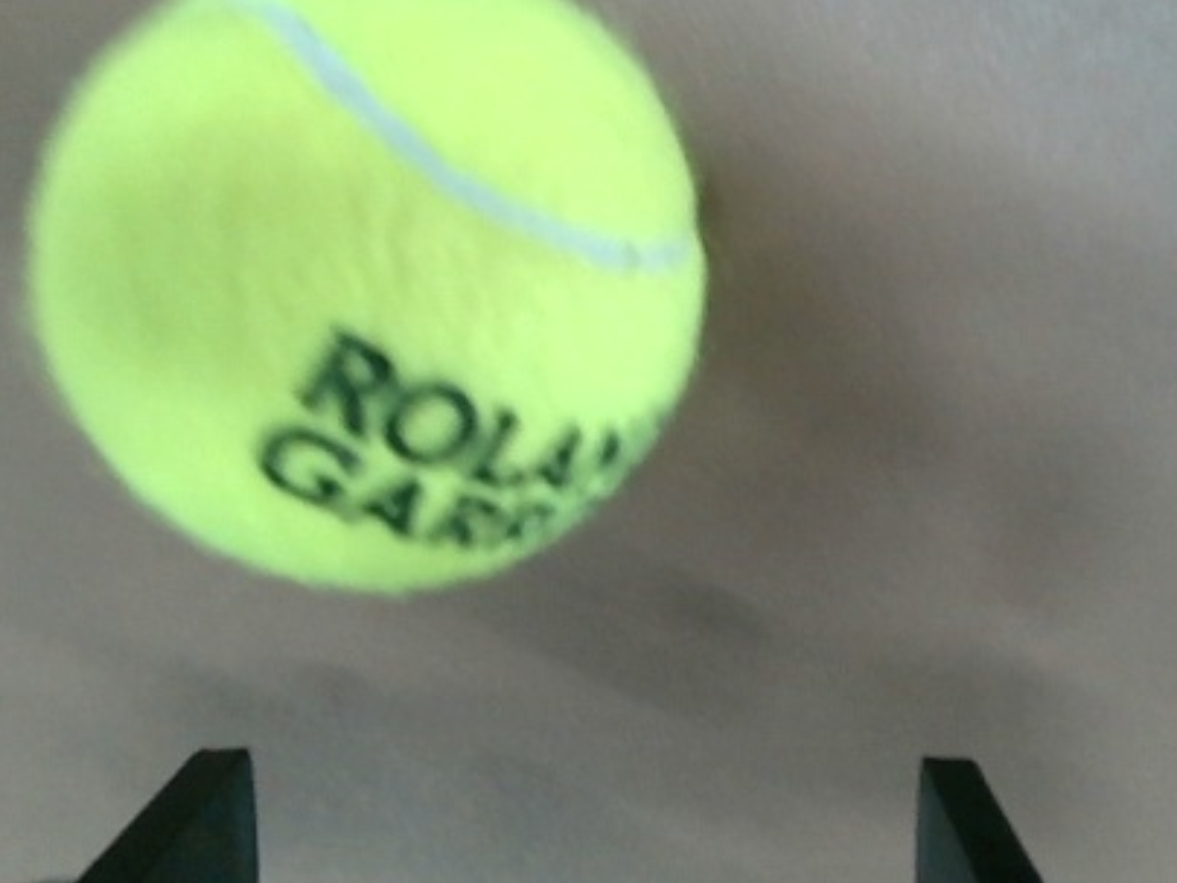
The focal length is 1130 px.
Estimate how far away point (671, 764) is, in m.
0.177
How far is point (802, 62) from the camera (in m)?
0.145
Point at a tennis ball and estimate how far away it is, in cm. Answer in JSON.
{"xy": [362, 304], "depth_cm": 10.6}
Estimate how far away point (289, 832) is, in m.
0.190
